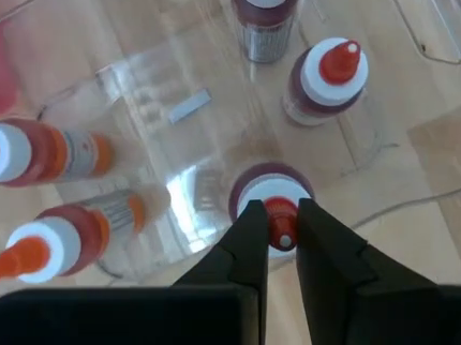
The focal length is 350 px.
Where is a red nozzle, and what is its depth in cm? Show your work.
Pixel: (339, 62)
Edge pixels: (321, 74), (359, 55)
Apparent span = √((359 - 321)² + (74 - 55)²) = 42 px
Real span ≈ 1.7 cm
Distance = focal length · real span / apparent span = 350 · 1.7 / 42 = 14.2 cm
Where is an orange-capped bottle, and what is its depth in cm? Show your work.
Pixel: (15, 152)
Edge pixels: (16, 119), (16, 185)
Apparent span = 185 - 119 = 66 px
Real span ≈ 3.2 cm
Distance = focal length · real span / apparent span = 350 · 3.2 / 66 = 17.0 cm
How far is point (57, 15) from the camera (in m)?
0.254
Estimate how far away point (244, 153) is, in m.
0.248
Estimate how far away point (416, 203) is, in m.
0.244
